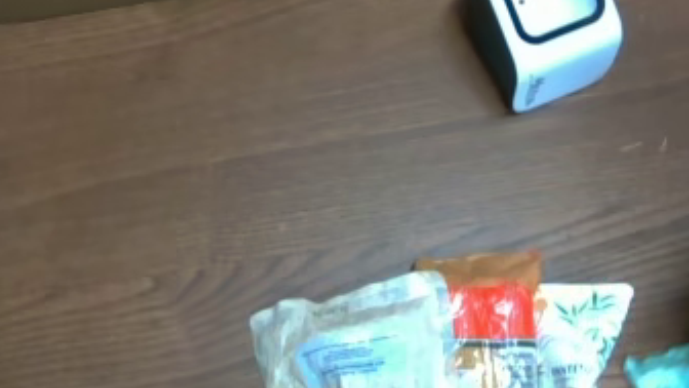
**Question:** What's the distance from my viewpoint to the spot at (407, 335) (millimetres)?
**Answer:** 458 mm

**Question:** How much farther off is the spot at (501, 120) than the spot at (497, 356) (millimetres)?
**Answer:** 105 mm

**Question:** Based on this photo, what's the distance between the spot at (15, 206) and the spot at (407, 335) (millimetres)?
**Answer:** 339 mm

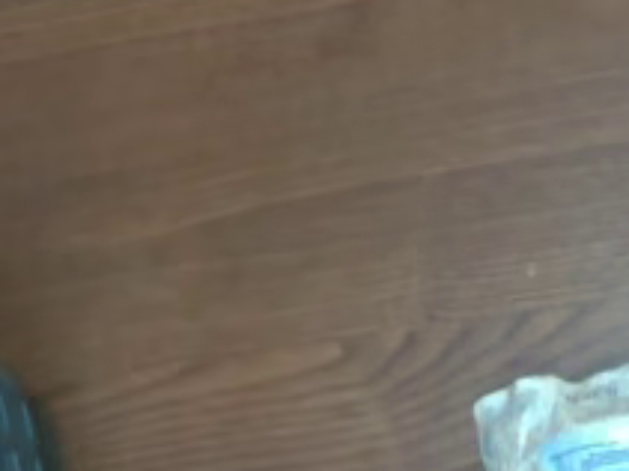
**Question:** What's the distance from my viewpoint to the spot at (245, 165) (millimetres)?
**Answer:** 592 mm

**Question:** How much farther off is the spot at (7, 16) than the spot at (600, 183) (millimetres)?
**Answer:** 155 mm

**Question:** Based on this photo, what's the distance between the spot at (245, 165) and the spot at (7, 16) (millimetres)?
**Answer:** 194 mm

